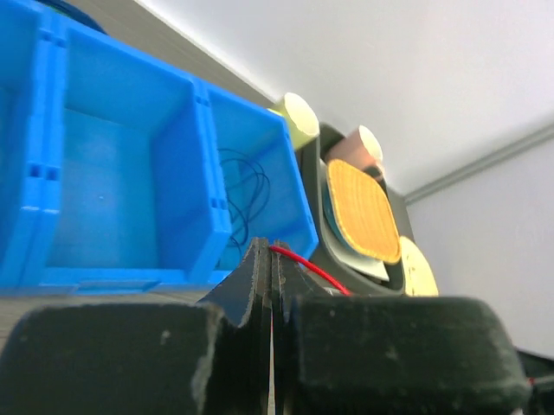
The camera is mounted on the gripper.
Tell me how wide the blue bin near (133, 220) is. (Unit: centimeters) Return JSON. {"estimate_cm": 16.0}
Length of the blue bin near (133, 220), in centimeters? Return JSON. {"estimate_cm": 24.5}
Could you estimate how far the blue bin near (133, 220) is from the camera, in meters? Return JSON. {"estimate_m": 0.391}
